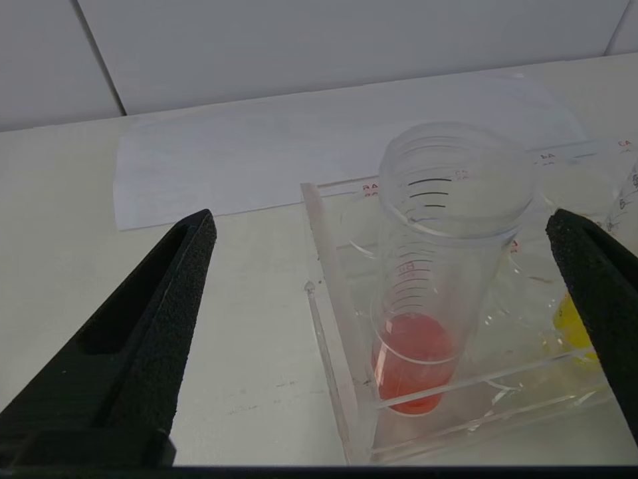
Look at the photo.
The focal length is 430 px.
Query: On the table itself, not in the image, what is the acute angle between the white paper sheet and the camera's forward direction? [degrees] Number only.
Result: 80
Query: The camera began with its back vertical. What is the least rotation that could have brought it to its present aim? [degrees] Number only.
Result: 51
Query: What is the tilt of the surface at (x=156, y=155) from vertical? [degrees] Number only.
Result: 87
